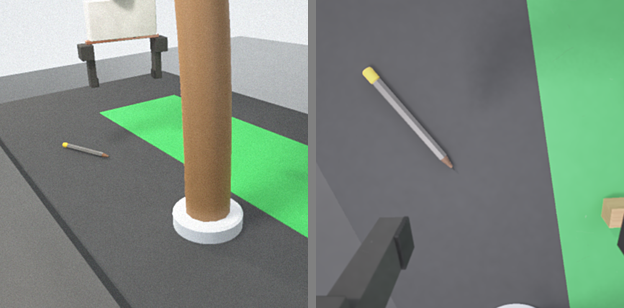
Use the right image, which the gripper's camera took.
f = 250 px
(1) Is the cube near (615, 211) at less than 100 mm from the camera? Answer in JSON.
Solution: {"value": false}
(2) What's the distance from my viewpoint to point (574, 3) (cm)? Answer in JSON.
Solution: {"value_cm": 19}
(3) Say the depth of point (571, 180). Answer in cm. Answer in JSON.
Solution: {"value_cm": 25}
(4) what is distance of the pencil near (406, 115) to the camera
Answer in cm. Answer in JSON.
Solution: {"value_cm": 23}
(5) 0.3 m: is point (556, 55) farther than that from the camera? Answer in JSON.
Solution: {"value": false}
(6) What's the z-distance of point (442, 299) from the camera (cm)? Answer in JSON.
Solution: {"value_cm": 32}
